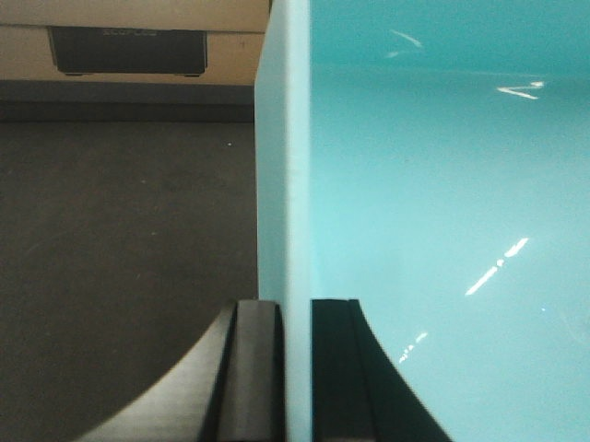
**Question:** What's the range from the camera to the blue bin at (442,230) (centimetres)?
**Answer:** 21.3 cm.

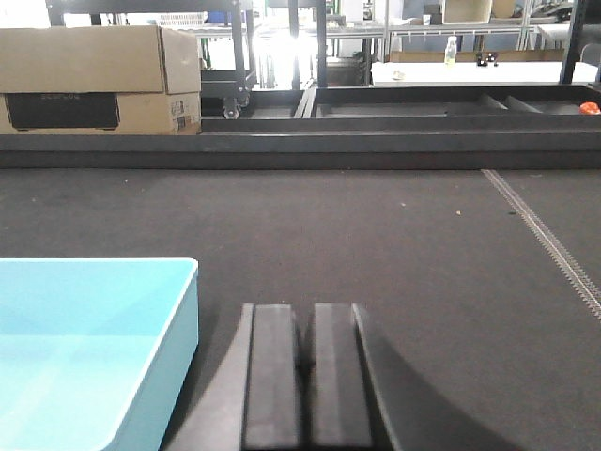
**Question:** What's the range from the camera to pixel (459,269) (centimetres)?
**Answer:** 63.2 cm.

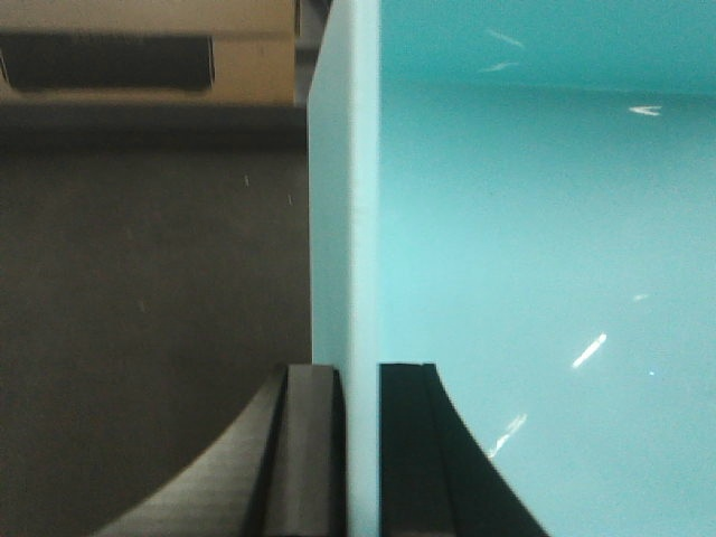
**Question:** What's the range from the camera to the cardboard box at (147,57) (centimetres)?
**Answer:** 70.2 cm.

